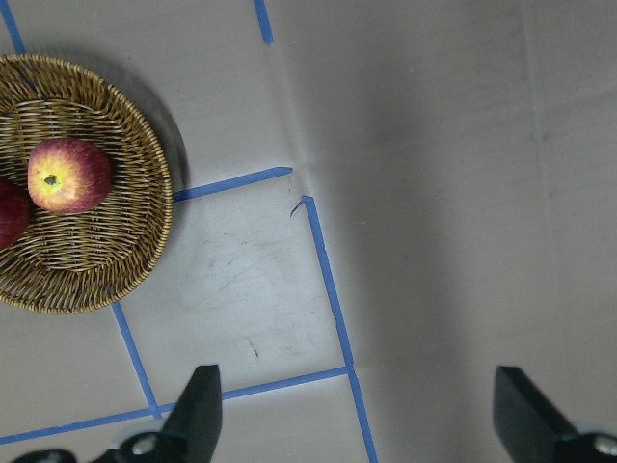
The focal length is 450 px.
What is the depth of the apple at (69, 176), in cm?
41.4
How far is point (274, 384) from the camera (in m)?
0.517
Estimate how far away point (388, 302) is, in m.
0.491
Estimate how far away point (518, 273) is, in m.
0.479
